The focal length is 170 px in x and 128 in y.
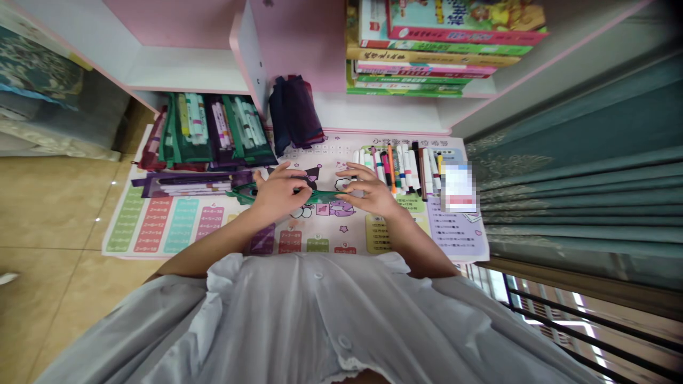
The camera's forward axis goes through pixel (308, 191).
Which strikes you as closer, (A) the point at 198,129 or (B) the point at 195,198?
(A) the point at 198,129

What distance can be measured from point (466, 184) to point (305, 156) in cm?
40.6

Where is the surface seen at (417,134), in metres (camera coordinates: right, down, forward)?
(0.298, -0.208, 0.452)

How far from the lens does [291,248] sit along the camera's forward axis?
1.154 ft

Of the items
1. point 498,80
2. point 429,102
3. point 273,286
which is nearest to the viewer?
point 273,286

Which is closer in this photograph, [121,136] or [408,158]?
[408,158]

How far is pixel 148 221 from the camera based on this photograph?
0.353 m

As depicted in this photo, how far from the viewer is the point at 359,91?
0.305m

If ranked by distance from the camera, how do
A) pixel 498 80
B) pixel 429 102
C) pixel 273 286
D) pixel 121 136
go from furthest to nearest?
pixel 121 136
pixel 429 102
pixel 498 80
pixel 273 286

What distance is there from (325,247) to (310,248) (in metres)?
0.031

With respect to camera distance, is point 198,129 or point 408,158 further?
point 408,158

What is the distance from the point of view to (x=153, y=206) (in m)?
0.360

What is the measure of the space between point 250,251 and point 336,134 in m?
0.422

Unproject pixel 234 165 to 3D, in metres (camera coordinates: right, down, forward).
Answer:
(-0.160, -0.077, 0.357)

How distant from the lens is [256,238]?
1.159ft

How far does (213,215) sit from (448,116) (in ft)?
2.267

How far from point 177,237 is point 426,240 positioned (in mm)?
493

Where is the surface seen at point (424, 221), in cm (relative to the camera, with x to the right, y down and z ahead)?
(26.7, 9.2, 38.2)

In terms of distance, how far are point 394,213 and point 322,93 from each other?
47.1 centimetres

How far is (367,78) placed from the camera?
271 mm

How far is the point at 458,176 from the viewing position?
1.362 ft

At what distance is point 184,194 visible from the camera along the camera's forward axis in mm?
353

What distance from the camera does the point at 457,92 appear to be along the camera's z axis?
0.308 metres
